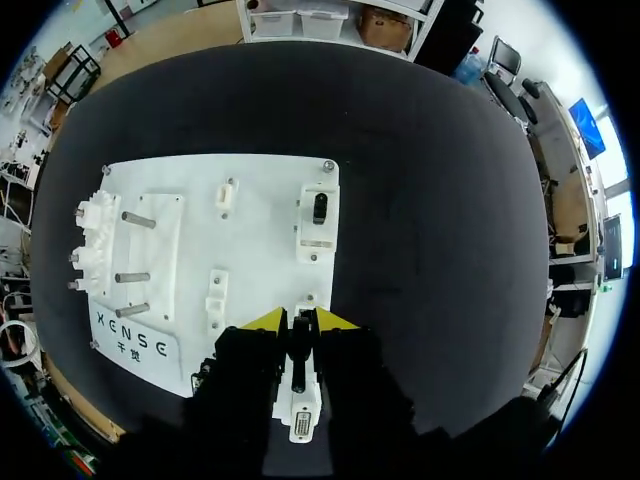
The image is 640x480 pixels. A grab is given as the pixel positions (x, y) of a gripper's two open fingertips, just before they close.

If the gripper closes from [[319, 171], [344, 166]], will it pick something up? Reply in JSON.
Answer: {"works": false, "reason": "slips"}

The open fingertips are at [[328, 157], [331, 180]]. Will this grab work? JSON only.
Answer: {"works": true}

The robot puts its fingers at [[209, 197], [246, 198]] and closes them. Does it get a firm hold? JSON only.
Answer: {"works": true}

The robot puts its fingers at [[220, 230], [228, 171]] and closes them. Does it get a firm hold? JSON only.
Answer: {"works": true}

